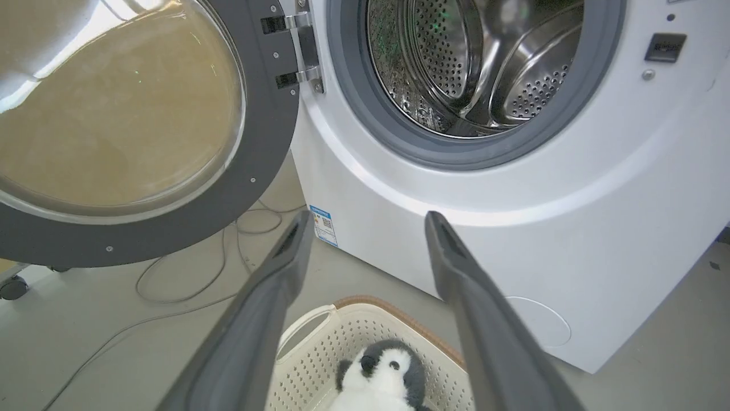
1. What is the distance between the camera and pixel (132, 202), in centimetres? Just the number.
36.8
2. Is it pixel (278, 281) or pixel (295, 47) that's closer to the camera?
pixel (278, 281)
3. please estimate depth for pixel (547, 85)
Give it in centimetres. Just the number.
58.6
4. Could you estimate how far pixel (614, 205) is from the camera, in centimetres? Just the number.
28.1
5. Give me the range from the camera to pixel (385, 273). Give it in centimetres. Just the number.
64.9
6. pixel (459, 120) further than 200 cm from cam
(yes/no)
No.
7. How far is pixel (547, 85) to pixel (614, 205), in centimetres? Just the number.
41.7
